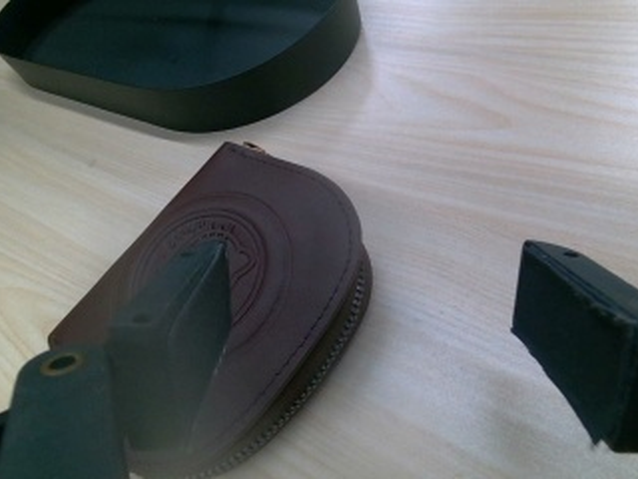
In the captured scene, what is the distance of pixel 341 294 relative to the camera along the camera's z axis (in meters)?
0.128

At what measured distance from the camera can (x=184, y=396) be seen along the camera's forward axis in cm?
7.2

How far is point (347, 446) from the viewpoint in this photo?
0.136 meters

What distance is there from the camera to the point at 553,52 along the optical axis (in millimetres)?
205

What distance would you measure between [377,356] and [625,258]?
91mm

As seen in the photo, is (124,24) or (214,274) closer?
(214,274)

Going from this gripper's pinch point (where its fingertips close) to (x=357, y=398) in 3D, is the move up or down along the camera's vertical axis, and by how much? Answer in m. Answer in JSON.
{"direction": "down", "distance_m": 0.046}

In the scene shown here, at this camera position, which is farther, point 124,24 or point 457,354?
point 124,24

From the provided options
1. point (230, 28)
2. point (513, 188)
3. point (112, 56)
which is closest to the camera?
point (513, 188)

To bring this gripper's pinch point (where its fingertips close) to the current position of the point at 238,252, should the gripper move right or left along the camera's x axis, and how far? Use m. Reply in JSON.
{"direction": "left", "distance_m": 0.040}

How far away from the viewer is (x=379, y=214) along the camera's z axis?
0.181 meters

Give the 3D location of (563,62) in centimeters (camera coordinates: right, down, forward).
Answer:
(11.6, -8.4, 20.0)

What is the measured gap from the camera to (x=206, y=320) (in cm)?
8.3

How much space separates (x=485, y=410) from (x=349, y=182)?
10.7 centimetres

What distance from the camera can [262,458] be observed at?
14.0 cm

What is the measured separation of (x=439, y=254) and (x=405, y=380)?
4.9 cm

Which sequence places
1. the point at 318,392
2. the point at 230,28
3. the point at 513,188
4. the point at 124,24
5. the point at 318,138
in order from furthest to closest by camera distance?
the point at 124,24 → the point at 230,28 → the point at 318,138 → the point at 513,188 → the point at 318,392

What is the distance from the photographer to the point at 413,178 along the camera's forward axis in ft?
0.611

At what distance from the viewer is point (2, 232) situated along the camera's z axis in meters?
0.237

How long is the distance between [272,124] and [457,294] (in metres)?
0.133

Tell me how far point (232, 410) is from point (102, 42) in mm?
321

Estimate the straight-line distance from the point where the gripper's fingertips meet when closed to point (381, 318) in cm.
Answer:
5.0

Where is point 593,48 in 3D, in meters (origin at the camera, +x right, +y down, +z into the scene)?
(0.130, -0.091, 0.200)

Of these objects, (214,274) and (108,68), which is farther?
(108,68)

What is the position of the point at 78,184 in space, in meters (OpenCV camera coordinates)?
(-0.132, -0.030, 0.243)

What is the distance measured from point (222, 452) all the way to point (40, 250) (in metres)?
0.161

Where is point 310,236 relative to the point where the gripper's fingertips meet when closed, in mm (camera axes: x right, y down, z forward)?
(-16, -7, 29)
